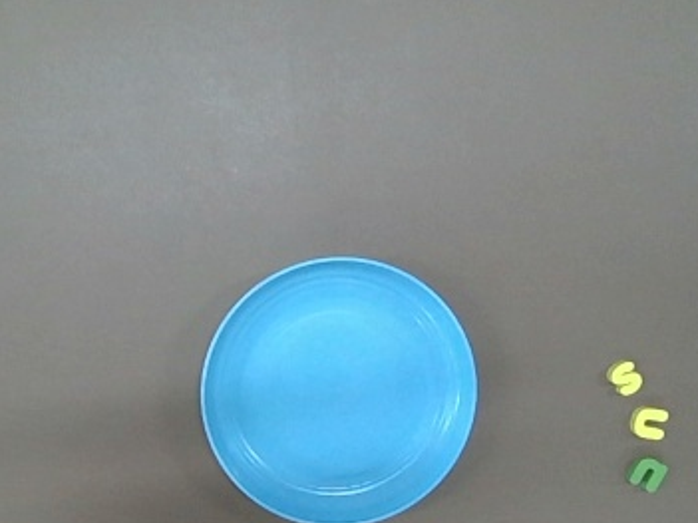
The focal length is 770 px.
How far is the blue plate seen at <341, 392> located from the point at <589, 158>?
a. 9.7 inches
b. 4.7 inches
a
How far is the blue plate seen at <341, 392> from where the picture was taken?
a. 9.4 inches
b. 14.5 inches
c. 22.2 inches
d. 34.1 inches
c
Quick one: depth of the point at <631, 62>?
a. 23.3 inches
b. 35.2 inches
a
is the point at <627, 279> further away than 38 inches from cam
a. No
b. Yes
a
